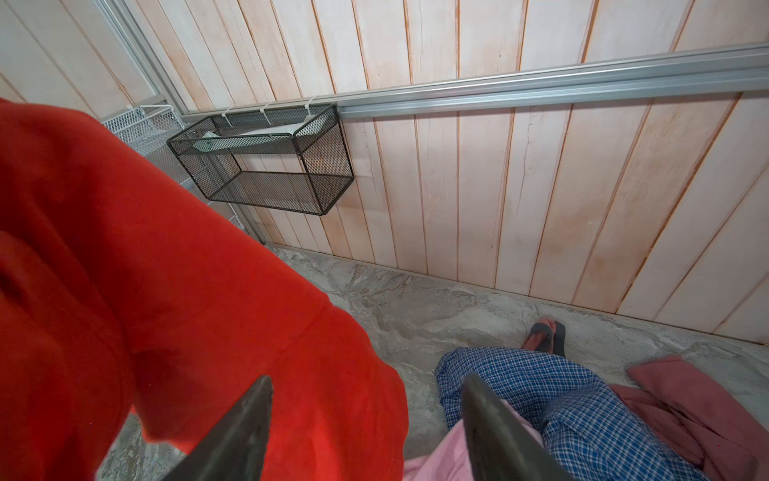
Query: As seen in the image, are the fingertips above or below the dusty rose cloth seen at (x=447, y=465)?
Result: Above.
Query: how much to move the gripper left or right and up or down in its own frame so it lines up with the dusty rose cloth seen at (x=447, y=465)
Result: Right: 9.8 cm, down: 28.6 cm.
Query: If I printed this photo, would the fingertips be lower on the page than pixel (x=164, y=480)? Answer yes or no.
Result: No.
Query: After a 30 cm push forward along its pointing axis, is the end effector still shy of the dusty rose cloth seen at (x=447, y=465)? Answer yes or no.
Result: No.
